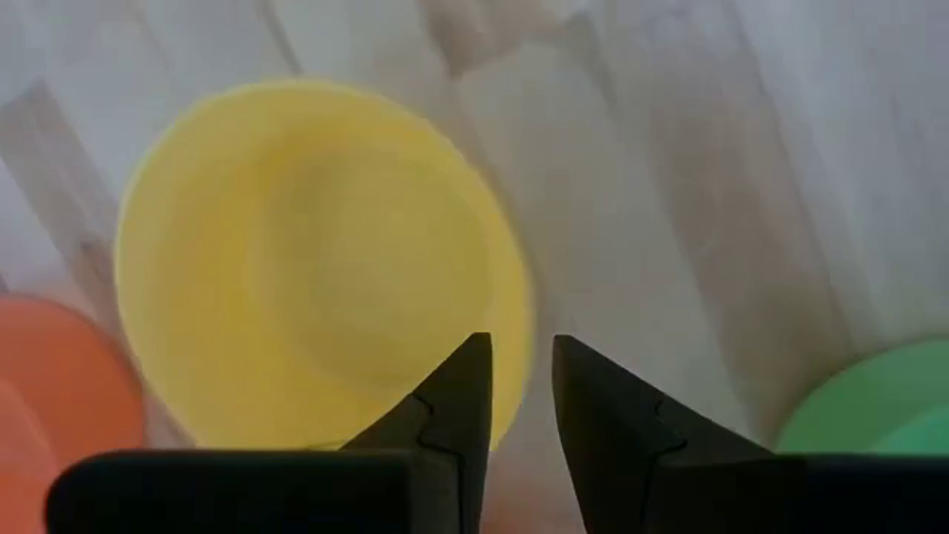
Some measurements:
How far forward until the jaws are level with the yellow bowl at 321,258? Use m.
Estimated 0.067 m.
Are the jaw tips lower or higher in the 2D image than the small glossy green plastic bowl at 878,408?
The jaw tips are higher in the 2D image.
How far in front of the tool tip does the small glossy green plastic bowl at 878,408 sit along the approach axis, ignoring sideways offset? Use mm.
6 mm or so.
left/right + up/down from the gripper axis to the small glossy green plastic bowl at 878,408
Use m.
Shift 0.092 m right and 0.020 m down.
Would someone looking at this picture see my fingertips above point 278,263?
No.
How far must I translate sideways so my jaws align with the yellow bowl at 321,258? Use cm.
Something like 6.8 cm left.
